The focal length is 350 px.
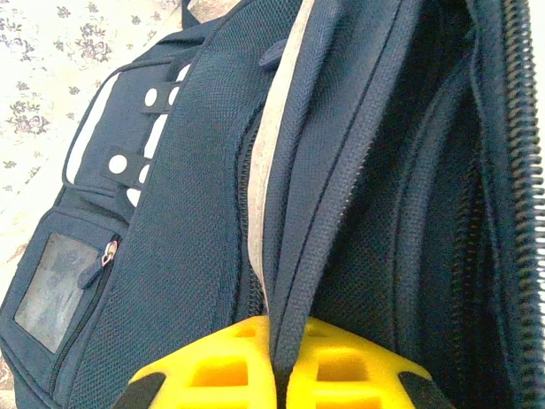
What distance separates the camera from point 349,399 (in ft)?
0.188

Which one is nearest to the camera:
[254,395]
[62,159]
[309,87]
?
[254,395]

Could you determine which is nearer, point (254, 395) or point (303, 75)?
point (254, 395)

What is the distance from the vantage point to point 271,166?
0.269 ft

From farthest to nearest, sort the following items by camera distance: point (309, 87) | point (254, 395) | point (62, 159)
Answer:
1. point (62, 159)
2. point (309, 87)
3. point (254, 395)

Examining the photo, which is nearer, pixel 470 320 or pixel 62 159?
pixel 470 320

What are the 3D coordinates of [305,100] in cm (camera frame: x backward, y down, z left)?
(-7.7, -2.3, -0.7)

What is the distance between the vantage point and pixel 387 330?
0.243 ft

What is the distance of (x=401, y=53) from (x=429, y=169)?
0.025 metres

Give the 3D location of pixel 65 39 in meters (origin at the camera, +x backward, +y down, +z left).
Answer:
(-0.376, -0.180, 0.226)

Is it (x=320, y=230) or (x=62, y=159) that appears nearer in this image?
(x=320, y=230)

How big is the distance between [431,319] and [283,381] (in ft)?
0.111

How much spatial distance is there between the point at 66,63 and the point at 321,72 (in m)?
0.419

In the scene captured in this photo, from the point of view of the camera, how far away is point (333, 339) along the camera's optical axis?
7.4cm

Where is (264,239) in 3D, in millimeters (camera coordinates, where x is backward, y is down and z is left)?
(-84, 8, 2)

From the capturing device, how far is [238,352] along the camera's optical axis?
0.070 meters

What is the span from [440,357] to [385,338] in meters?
0.012

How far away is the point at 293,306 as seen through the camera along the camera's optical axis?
0.212 feet

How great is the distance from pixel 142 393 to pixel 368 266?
5.1cm

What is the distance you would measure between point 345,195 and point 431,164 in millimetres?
24

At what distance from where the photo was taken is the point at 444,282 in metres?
0.072

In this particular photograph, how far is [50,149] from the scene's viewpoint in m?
0.431

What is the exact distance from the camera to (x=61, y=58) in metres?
0.384
